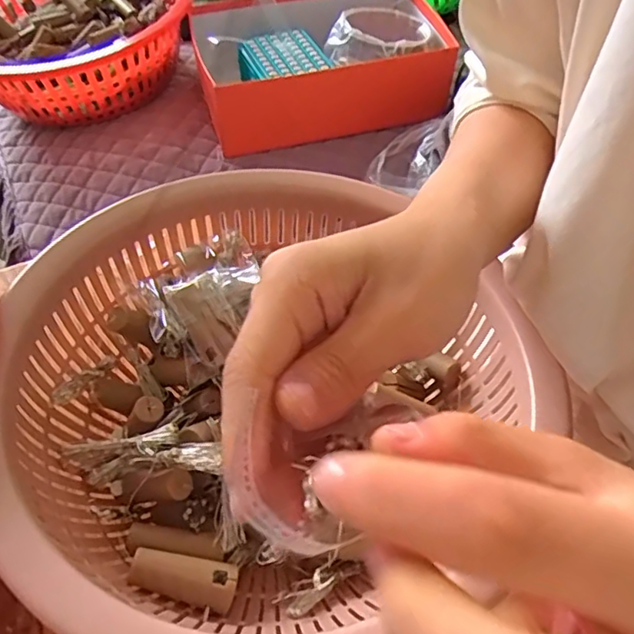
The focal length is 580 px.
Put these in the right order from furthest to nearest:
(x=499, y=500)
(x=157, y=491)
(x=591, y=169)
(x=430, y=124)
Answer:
(x=430, y=124) → (x=157, y=491) → (x=591, y=169) → (x=499, y=500)

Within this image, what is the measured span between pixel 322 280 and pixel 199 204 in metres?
0.224

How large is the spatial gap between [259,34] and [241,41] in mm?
27

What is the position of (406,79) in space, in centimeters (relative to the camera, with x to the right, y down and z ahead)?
(10.8, -29.1, 69.5)

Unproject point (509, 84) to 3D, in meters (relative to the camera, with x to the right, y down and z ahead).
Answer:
(0.099, -0.120, 0.295)

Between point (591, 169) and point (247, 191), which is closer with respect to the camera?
point (591, 169)

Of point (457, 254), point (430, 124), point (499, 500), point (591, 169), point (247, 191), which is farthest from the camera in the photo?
point (430, 124)

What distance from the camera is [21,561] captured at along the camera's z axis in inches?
8.89

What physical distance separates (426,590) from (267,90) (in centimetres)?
61.8

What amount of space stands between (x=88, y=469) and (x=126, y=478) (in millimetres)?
21

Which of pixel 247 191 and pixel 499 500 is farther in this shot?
pixel 247 191

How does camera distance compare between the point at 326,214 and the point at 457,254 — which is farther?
the point at 326,214

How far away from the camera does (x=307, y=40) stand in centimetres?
73.1

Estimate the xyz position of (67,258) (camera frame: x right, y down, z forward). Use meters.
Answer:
(-0.144, -0.034, 0.327)

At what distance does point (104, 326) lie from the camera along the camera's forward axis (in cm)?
35.9

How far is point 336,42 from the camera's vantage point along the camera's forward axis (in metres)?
0.709

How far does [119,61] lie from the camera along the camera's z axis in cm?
66.8

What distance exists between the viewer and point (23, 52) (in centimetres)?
71.7

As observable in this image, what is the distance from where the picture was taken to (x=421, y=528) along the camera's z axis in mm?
106

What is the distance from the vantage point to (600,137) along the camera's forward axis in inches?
8.45

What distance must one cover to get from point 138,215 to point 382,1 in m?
0.598

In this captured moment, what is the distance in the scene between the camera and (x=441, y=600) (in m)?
0.103

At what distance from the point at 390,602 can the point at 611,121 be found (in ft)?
0.606
